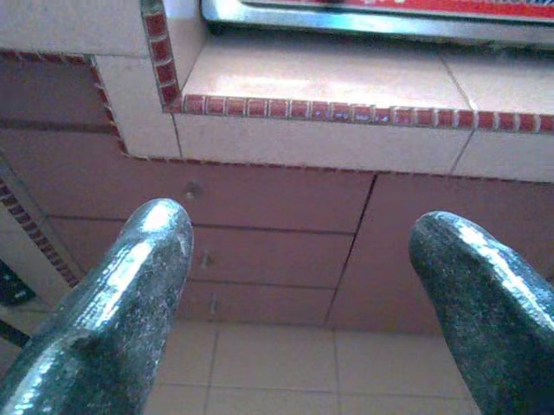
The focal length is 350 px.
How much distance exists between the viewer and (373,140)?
33.6 centimetres

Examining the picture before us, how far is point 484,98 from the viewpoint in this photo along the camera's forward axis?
1.131ft

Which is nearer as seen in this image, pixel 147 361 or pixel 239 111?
pixel 147 361

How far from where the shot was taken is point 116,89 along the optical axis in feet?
1.010

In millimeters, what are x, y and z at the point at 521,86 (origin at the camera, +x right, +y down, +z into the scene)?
(254, -127, 366)

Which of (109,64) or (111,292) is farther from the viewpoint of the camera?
(109,64)

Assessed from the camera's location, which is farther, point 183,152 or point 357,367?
point 357,367

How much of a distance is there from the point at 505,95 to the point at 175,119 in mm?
329

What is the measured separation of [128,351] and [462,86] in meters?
0.397

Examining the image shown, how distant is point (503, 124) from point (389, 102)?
0.106m

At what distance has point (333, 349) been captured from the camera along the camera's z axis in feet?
2.714

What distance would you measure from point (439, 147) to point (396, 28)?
0.455 feet

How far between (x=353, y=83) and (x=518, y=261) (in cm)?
31.2

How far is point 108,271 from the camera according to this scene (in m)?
0.065

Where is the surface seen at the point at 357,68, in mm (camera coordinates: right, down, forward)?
(82, -147, 373)

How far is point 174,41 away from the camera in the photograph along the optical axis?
0.981 feet

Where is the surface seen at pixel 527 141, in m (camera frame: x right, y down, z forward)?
(0.236, -0.062, 0.331)

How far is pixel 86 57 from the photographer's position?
292 mm

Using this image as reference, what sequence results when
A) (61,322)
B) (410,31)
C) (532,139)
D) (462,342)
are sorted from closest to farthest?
(61,322), (462,342), (532,139), (410,31)

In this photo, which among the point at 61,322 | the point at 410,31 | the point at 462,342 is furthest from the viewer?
the point at 410,31

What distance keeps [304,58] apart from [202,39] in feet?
0.375

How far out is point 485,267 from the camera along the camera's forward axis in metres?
0.071

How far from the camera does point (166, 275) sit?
7.8cm
